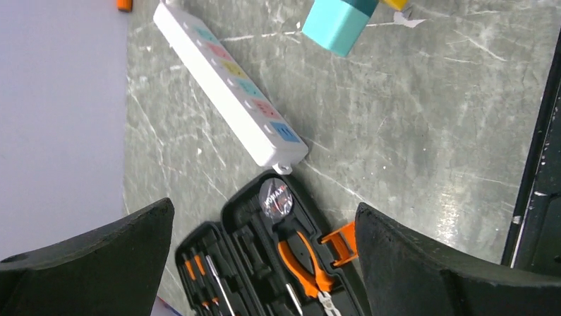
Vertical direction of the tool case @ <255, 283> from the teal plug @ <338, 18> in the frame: down
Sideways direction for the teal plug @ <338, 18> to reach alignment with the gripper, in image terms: left.
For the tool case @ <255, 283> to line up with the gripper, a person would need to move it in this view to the right.
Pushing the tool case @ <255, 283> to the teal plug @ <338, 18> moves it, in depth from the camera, closer
